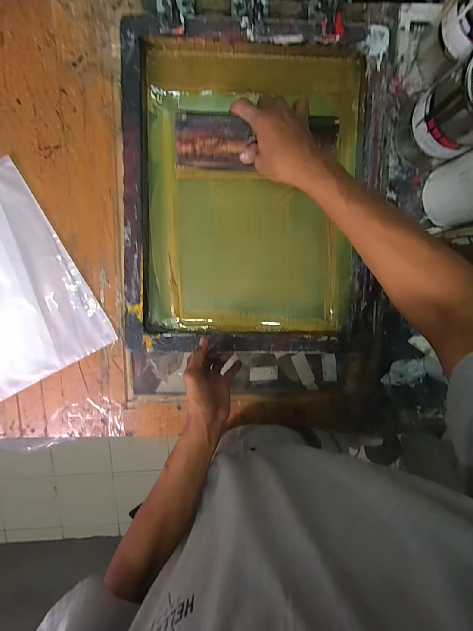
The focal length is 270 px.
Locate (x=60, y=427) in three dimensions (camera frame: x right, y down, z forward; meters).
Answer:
(-0.344, 0.219, 0.529)

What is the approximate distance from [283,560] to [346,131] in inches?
22.54

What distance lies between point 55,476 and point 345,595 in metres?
1.81

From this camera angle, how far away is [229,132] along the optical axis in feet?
1.25

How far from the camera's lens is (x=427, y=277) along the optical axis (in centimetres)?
27.3

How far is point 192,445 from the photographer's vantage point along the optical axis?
372 mm

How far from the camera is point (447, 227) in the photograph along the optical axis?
1.660 feet

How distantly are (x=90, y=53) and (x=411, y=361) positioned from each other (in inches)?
30.68

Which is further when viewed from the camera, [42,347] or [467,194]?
[42,347]

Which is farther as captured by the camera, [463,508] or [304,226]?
[304,226]

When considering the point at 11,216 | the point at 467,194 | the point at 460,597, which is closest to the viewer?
the point at 460,597

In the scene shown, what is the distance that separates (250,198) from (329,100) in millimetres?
211

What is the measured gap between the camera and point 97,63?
1.462 ft

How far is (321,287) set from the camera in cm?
47.4

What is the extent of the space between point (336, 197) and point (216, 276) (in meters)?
0.23

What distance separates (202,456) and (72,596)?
0.611ft

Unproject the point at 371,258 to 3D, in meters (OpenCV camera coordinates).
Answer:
(0.159, -0.066, 0.317)

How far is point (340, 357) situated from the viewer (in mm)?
529

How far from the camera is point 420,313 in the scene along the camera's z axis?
29.2 cm

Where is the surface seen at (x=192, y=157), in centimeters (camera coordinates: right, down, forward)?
(-6.6, -23.9, 41.0)

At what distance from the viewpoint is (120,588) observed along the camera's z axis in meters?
0.31

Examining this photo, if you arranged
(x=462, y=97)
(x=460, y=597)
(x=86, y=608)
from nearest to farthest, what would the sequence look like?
1. (x=460, y=597)
2. (x=86, y=608)
3. (x=462, y=97)

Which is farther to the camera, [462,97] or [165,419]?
[165,419]
